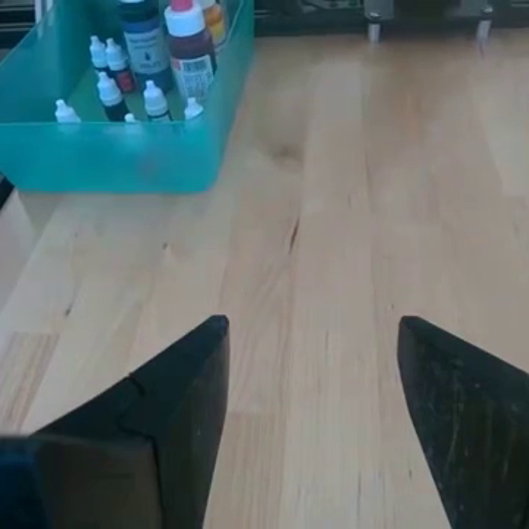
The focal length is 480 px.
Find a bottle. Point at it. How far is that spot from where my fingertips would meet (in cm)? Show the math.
Where the fingertips would meet: pixel (320, 343), depth ≈ 10.9 cm
Bottle: pixel (190, 37), depth ≈ 34.5 cm
Ahead = object depth - fingertip depth = 34.5 - 10.9 = 23.6 cm
Right of the fingertips ≈ -7.1 cm
Down from the fingertips ≈ -18.1 cm
Total distance = √(ahead² + right² + down²) = √(23.6² + (-7.1)² + (-18.1)²) = 30.6 cm
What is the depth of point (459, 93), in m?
0.416
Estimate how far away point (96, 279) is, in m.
0.314
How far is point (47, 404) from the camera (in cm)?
26.0
